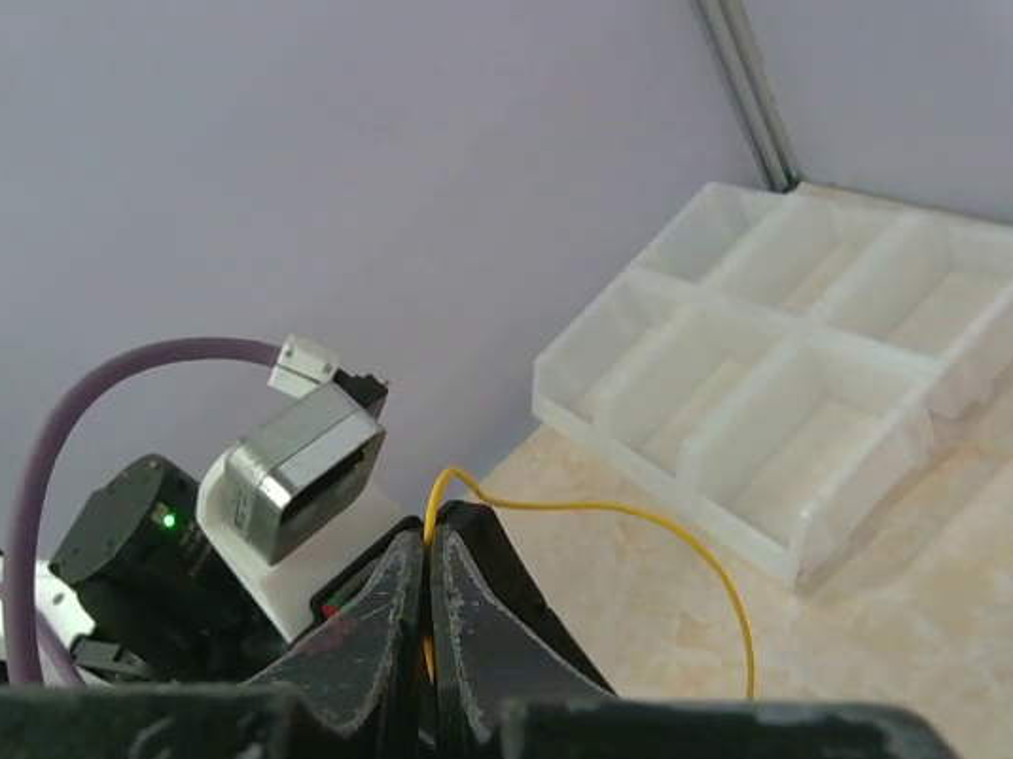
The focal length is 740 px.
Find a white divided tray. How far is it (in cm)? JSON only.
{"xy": [639, 440], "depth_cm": 74.5}
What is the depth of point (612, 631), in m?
0.65
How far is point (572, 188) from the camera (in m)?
0.80
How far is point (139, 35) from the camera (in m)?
0.59
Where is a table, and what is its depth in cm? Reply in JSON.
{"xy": [951, 629], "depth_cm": 49.5}
